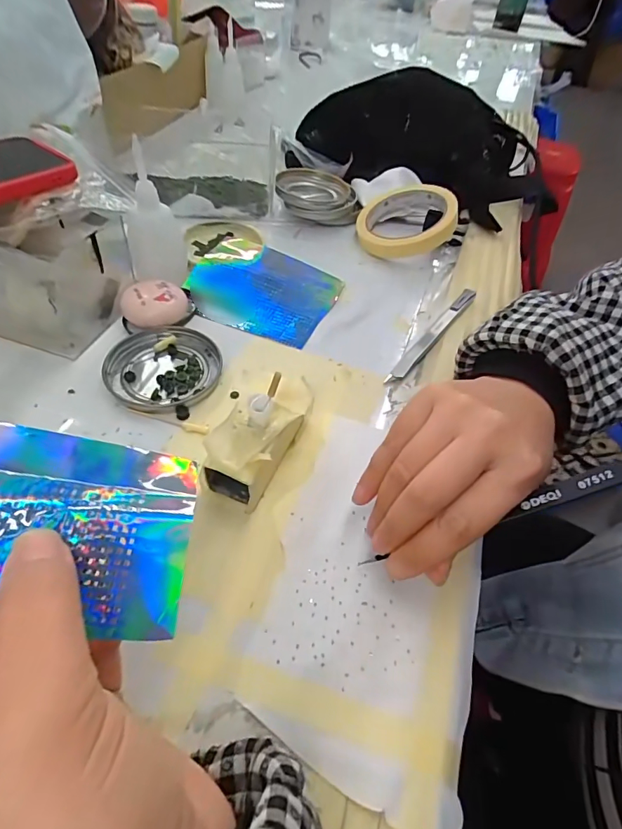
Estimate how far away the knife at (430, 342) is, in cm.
36.0
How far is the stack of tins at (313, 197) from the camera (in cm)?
47.3
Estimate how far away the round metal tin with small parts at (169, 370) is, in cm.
31.7
